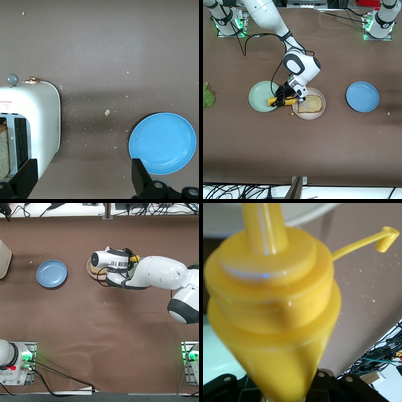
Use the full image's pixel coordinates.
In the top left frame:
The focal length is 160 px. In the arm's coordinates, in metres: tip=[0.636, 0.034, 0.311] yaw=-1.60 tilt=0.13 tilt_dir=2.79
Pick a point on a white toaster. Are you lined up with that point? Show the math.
White toaster: at (24, 112)
Going straight down, the gripper lands at: (96, 99)
Error right in the picture ≈ -0.138 m
Error up in the picture ≈ 0.009 m (measured parallel to the ground, though from here the point appears below the landing spot)
Picture right, in the arm's axes = (cos(yaw), sin(yaw)) = (cos(-1.60), sin(-1.60)) = (-0.029, -1.000)
Picture up, in the arm's axes = (-sin(yaw), cos(yaw)) = (1.000, -0.029)
Move = error right · picture right + error up · picture up = -0.138 · (-0.029, -1.000) + 0.009 · (1.000, -0.029) = (0.013, 0.138) m
Goal = tip + move = (0.636, 0.034) + (0.013, 0.138) = (0.649, 0.172) m
Length of the move = √(0.013² + 0.138²) = 0.139 m
Lined up (within 0.02 m)? 0.139 ≥ 0.02, so no
